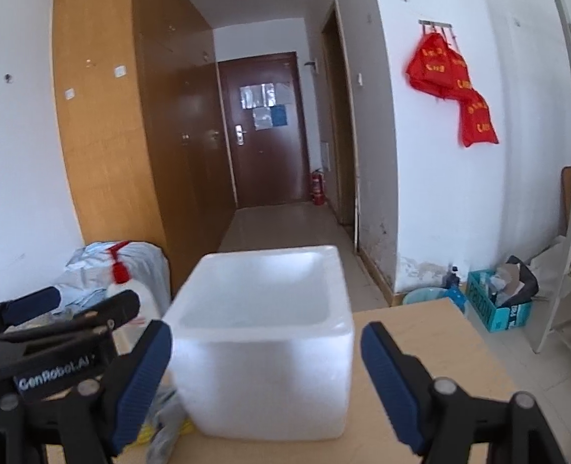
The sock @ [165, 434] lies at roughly 26cm from the camera.
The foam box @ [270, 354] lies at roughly 23cm from the camera.
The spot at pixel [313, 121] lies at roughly 372cm from the camera.
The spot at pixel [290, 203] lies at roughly 407cm from the camera.
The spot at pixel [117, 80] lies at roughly 129cm from the camera.
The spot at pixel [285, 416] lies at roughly 26cm from the camera.
